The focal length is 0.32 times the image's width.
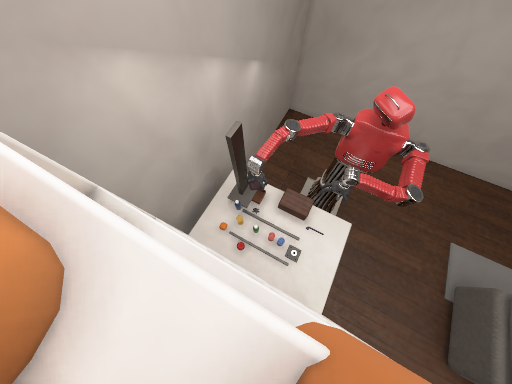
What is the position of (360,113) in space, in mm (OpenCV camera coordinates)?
(642, -482, 1126)

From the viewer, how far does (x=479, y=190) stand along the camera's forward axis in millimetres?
2416

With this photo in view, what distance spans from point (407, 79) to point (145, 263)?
2.84 meters

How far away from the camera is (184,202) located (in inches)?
55.05

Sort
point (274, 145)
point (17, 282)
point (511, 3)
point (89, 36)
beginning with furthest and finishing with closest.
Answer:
point (511, 3) > point (274, 145) > point (89, 36) > point (17, 282)

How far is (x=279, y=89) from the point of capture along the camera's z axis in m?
2.21

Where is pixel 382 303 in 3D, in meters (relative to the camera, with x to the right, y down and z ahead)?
(1.317, 1.161, 1.908)

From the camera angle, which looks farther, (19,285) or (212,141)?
(212,141)

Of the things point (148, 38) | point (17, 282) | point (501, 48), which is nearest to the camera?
point (17, 282)

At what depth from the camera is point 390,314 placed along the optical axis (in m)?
1.87

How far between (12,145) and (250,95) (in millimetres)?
1538

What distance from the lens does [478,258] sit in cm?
206.1

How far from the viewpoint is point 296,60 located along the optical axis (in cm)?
229.9

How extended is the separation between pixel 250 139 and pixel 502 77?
2.36 metres

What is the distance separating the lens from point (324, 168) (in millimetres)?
2576

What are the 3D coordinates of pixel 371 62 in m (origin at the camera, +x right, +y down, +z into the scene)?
(1.272, -1.426, 2.017)

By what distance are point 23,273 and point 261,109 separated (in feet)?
6.91

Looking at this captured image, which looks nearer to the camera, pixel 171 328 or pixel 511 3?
pixel 171 328

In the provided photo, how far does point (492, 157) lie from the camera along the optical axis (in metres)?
2.20

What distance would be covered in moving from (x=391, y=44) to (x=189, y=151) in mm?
2240

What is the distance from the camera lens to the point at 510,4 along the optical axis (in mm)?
1342

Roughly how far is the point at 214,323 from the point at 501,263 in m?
3.47

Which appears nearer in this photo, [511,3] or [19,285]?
[19,285]
